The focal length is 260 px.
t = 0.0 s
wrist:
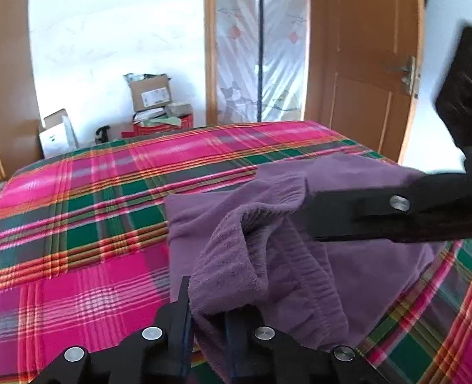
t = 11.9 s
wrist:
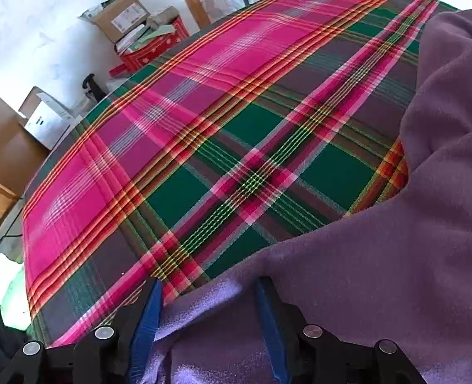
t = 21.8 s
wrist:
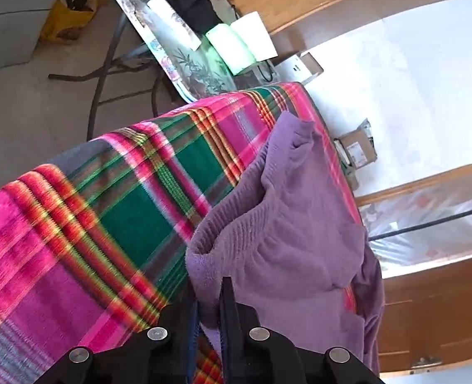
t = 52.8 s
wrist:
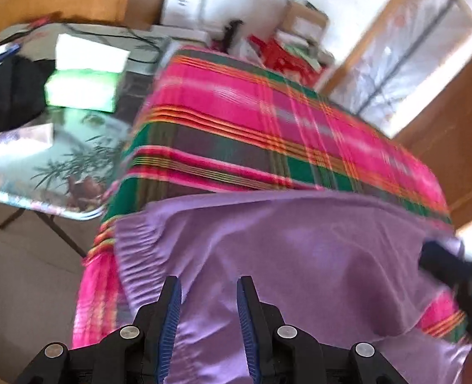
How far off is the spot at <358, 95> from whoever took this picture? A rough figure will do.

1590 millimetres.

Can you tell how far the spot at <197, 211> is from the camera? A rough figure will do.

203 millimetres.

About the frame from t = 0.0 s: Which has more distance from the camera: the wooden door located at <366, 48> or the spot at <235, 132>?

The wooden door located at <366, 48>.

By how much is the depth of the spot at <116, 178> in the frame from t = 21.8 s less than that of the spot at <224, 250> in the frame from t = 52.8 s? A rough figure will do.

64 millimetres.

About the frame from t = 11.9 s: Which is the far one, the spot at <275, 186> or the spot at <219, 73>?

The spot at <219, 73>.

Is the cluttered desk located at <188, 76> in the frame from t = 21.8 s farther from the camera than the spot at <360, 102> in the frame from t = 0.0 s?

Nope.

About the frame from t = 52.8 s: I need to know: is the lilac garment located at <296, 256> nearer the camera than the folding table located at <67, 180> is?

Yep.

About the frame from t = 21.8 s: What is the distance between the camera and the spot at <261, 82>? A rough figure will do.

701 millimetres.

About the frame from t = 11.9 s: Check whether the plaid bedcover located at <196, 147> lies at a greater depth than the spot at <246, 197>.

Yep.

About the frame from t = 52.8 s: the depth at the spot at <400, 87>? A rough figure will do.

1457 millimetres.

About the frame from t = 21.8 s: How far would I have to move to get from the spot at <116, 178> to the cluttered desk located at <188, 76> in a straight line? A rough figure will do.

362 millimetres.

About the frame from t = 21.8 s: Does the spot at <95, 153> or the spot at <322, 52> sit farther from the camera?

The spot at <322, 52>.

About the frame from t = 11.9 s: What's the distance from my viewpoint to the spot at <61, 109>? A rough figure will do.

914 millimetres.

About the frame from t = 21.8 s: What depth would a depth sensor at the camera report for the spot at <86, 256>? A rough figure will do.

108 millimetres.

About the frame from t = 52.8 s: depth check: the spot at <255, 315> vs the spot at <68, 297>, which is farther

The spot at <68, 297>.

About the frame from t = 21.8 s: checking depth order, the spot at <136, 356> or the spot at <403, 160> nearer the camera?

The spot at <136, 356>.

